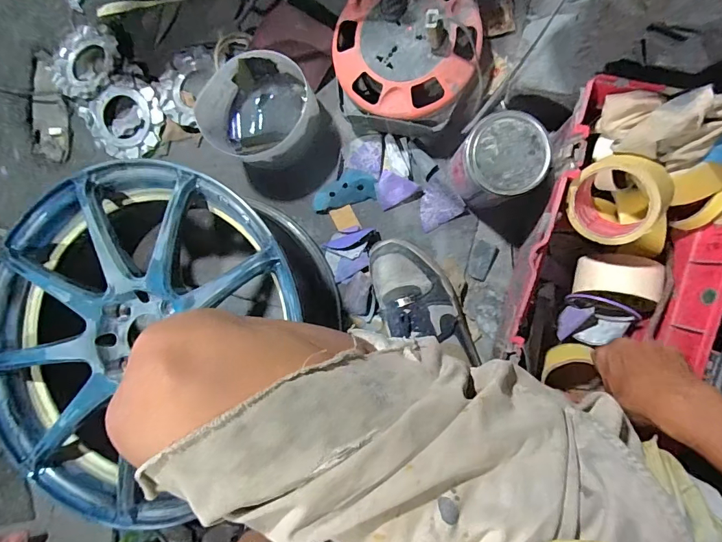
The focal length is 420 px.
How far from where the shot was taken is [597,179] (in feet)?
1.705

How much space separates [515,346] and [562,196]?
0.179 metres

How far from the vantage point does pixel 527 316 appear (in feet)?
1.634

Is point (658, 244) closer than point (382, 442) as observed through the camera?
No

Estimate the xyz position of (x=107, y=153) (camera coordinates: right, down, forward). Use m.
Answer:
(-0.444, -0.205, 0.731)

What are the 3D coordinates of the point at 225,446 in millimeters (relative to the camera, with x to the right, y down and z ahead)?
(-75, 97, 232)

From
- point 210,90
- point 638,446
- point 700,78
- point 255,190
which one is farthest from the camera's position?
point 255,190

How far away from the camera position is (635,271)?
0.515 m

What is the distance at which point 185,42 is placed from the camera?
71.3 centimetres

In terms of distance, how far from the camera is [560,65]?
0.541 m

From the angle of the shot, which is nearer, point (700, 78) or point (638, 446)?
point (638, 446)

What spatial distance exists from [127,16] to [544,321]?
34.16 inches

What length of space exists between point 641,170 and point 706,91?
8.5 centimetres

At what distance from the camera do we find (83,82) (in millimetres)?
722

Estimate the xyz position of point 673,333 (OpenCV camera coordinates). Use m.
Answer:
(0.370, 0.074, 0.494)

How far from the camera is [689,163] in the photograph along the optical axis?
0.443 meters

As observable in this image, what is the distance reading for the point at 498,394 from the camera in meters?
0.309

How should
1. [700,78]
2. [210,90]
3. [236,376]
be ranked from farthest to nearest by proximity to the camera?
1. [210,90]
2. [700,78]
3. [236,376]

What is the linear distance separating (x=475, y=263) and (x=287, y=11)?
18.63 inches

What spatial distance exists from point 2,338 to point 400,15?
27.36 inches

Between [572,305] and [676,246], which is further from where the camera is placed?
[572,305]

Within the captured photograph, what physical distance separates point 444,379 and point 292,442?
0.126 metres

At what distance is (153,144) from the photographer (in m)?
0.726
